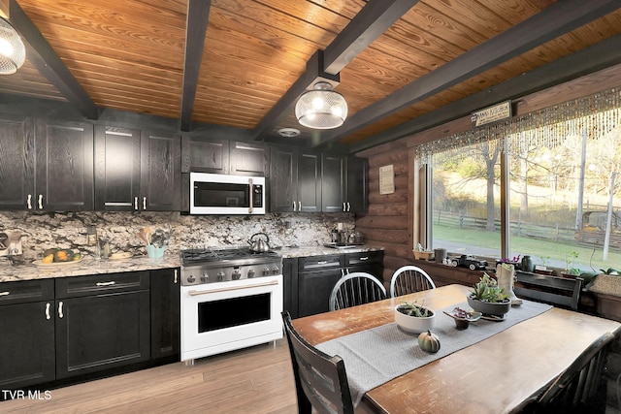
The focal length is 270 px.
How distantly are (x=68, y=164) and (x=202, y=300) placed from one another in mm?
1704

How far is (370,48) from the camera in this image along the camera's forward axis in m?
1.67

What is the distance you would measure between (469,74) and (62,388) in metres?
3.75

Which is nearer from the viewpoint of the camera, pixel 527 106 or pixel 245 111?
pixel 527 106

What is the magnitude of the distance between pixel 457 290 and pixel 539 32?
169 cm

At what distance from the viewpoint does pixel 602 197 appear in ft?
6.08

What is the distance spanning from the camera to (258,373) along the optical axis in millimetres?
2289

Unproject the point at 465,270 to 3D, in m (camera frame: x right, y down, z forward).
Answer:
(1.47, 0.60, 2.54)

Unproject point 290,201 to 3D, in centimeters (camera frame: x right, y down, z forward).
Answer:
(-25, -7, 340)

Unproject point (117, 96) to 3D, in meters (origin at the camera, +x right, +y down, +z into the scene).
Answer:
(-1.66, -0.95, 2.31)

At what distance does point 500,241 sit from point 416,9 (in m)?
2.10

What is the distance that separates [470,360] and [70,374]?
2.83m

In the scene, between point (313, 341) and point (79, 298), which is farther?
point (79, 298)

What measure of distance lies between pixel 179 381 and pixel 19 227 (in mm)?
2045

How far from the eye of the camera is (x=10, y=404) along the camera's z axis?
191cm

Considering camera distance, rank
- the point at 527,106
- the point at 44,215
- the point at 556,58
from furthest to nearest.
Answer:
1. the point at 44,215
2. the point at 527,106
3. the point at 556,58

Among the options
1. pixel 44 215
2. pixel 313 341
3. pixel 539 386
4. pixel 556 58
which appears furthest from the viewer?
pixel 44 215

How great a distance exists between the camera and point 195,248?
3.15 metres

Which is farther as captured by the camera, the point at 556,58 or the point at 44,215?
the point at 44,215

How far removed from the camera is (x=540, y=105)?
78.9 inches

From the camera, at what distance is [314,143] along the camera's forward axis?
347cm

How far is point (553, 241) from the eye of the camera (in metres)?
2.12

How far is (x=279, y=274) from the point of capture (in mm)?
2844
